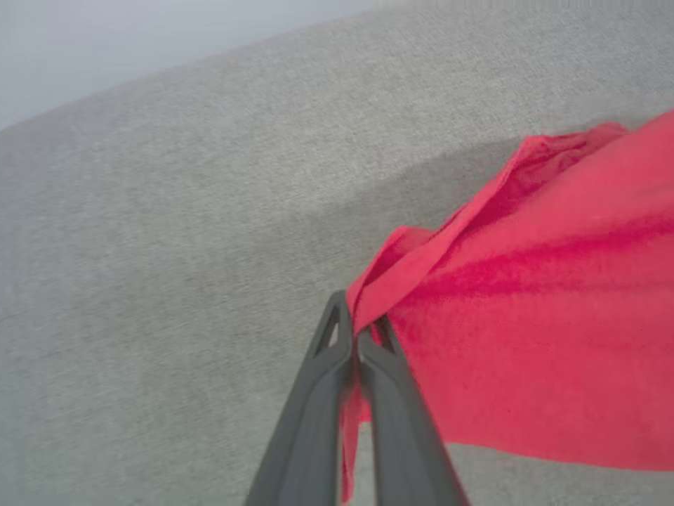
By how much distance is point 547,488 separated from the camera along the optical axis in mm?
185

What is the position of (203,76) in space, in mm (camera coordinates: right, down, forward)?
(-99, -131, 255)

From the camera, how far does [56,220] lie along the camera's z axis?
9.38 inches

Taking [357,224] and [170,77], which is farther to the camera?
[170,77]

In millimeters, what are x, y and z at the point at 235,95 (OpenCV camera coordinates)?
(-73, -113, 248)

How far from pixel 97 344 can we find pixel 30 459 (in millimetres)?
79

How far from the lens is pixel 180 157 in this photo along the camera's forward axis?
239 millimetres

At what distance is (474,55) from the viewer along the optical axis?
24.0 cm

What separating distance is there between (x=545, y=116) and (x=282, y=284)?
0.208 metres

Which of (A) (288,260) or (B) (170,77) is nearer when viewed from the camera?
(A) (288,260)

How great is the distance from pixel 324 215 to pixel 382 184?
4.3 cm

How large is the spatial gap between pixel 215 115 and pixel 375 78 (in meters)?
0.117

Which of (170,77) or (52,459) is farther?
(170,77)

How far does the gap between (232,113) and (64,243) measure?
14.1 centimetres

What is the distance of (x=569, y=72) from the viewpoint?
0.752 feet

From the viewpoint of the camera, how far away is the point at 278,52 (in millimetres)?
255

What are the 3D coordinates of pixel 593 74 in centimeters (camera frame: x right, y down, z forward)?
(18.5, -12.9, 22.7)

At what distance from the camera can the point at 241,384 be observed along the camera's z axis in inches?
8.07

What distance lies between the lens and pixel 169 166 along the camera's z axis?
0.781ft

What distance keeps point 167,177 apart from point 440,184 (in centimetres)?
18.2

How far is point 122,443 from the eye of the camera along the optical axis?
0.206 metres
